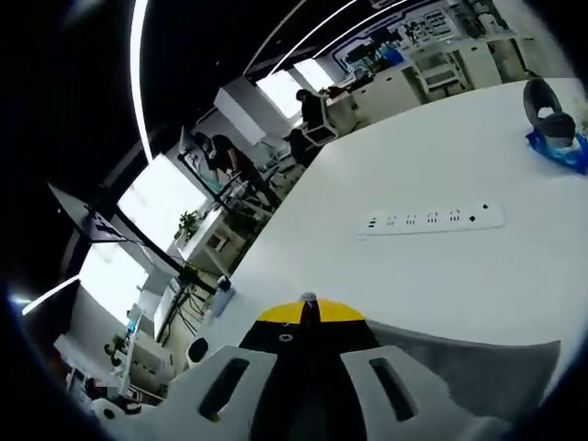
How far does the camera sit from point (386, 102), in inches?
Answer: 76.8
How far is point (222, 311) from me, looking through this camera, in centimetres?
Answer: 52.2
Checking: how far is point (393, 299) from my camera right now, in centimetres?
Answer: 23.8
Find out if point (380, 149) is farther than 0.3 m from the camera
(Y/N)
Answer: Y
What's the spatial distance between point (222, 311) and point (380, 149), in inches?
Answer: 28.7
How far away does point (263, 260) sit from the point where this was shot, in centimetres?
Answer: 58.5
